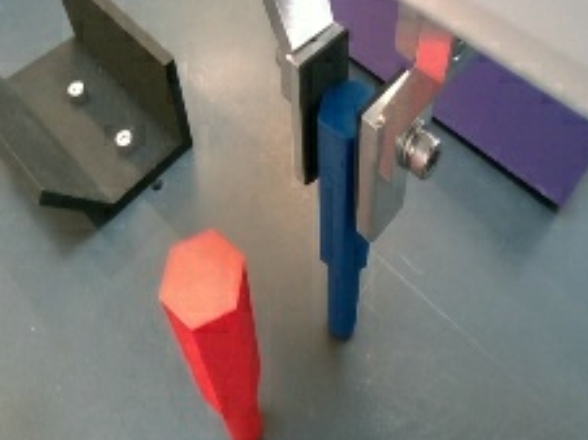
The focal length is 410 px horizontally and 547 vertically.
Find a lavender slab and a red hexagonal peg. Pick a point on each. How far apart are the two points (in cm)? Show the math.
Lavender slab: at (521, 128), depth ~ 23.7 cm
Red hexagonal peg: at (204, 292), depth ~ 10.2 cm
Gap in the image plane ~ 16.0 cm
Depth gap = 23.7 - 10.2 = 13.5 cm
Distance = sqrt(gap in the image plane**2 + depth gap**2) = sqrt(16.0**2 + 13.5**2) = 20.9 cm
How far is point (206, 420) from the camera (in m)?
0.188
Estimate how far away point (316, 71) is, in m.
0.132
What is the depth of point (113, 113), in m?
0.259
